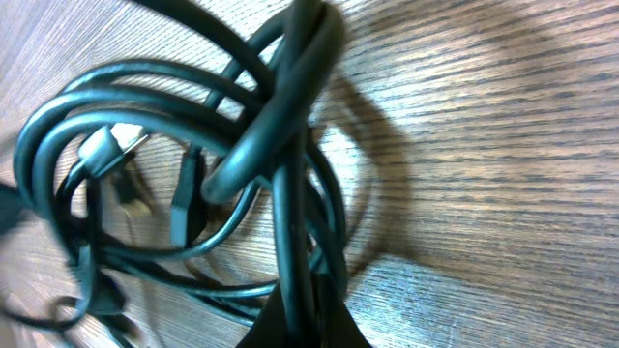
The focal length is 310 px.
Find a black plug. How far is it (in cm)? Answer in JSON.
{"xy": [188, 212], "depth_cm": 14.2}
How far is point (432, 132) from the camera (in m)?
0.089
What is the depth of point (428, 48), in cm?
8.6
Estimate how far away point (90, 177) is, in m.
0.151
